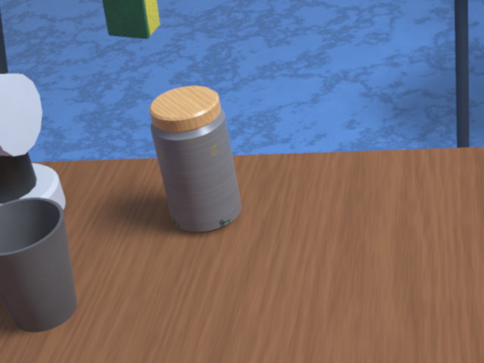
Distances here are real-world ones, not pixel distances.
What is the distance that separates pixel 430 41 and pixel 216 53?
67.1cm

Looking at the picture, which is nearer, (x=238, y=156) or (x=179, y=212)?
(x=179, y=212)

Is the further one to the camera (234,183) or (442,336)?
(234,183)

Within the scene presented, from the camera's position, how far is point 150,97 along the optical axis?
8.320 feet

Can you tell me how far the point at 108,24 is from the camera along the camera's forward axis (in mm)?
1076

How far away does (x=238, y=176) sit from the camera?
0.881 m

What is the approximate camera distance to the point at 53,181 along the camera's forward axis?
33.82 inches

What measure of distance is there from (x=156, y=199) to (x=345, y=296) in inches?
9.94

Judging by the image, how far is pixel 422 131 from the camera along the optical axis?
7.014 ft

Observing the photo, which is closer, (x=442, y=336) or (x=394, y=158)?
(x=442, y=336)

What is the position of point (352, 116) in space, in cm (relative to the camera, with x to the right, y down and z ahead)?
(29.1, -17.1, 225.7)

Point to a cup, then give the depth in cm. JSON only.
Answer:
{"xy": [36, 266], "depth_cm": 67.7}

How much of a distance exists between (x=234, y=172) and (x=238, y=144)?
4.701 feet

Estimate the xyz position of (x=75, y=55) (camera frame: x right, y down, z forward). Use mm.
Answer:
(-567, -428, 2902)

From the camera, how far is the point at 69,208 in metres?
0.878

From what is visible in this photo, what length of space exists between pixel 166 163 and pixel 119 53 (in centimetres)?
216.1

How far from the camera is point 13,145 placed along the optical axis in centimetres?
79.8

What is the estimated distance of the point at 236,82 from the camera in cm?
253.5
